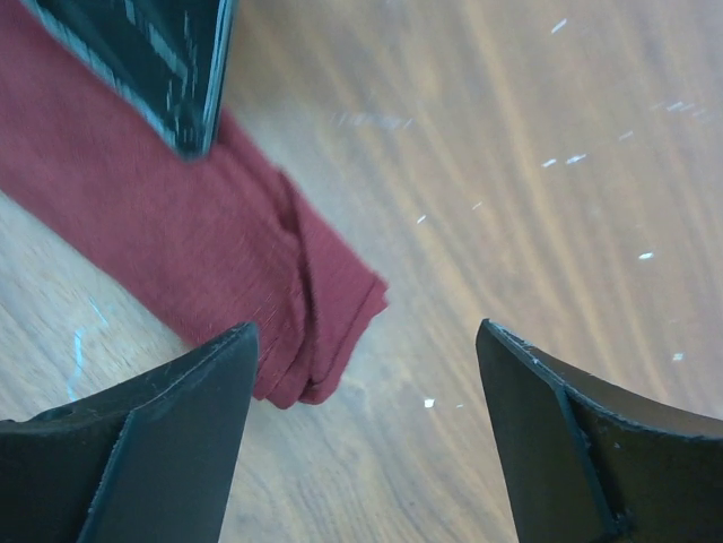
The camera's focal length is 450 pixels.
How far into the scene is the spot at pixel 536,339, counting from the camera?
11.2 inches.
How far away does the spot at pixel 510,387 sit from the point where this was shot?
4.6 inches.
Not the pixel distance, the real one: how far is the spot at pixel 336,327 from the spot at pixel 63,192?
5.2 inches.
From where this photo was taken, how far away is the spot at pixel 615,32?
11.6 inches.
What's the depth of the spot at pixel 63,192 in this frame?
7.3 inches.
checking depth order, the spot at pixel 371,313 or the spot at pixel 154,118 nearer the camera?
The spot at pixel 154,118.
